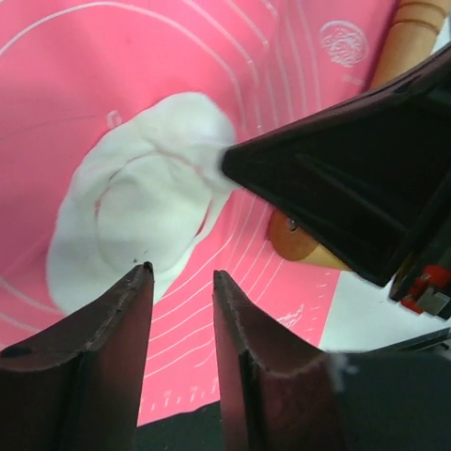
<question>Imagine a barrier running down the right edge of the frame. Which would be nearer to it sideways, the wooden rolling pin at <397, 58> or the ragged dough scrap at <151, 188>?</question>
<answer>the wooden rolling pin</answer>
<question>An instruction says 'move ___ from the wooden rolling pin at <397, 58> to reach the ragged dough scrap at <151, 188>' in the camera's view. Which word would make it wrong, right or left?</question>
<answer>right</answer>
